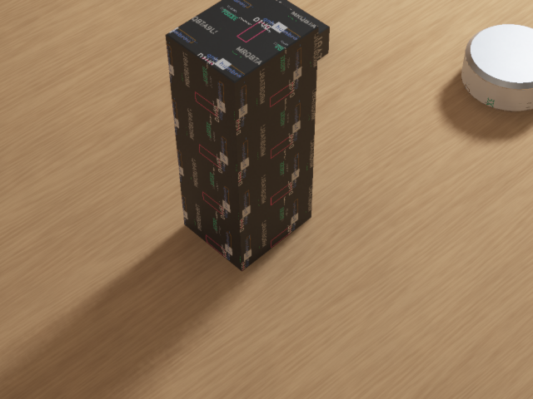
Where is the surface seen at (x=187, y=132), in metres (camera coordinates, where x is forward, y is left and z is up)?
(0.785, 0.057, 0.048)

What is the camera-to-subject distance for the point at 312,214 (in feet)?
2.914

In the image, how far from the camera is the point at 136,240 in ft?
2.858

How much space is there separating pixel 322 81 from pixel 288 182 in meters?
0.195

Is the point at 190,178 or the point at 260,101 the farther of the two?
the point at 190,178

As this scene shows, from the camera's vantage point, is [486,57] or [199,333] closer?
[199,333]

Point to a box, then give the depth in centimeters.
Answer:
(244, 124), 73.4 centimeters

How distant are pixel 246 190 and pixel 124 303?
135 mm

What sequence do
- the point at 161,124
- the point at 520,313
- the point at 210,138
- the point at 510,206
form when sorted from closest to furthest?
the point at 210,138 < the point at 520,313 < the point at 510,206 < the point at 161,124

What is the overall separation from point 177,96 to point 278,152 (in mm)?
84

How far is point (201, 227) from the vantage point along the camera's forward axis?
0.858 m

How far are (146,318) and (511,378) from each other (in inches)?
10.69

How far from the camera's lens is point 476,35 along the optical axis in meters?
0.978

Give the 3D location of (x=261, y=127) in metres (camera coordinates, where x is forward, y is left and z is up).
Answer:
(0.752, 0.003, 0.050)

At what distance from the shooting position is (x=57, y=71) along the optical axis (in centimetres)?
100.2

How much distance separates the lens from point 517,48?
0.966m

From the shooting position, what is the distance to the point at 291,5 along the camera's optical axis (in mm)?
1010

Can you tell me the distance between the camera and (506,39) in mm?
974
